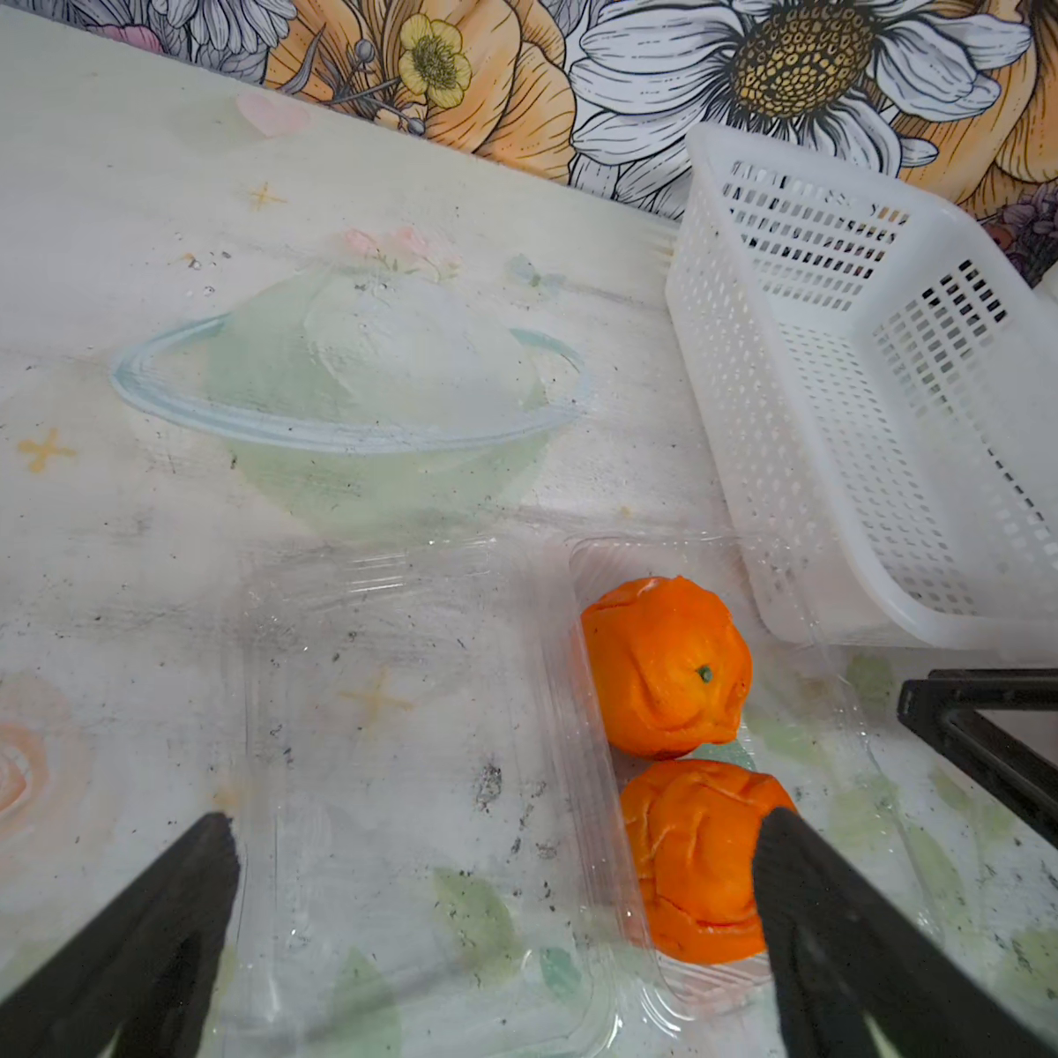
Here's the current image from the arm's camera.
**Question:** What's the camera depth reading for the orange at <666, 644>? Reply in plain English.
**Answer:** Looks like 24.4 centimeters.

**Question:** open gripper how much for the orange at <666, 644>? Reply in plain English.
**Answer:** Looks like 6.5 centimeters.

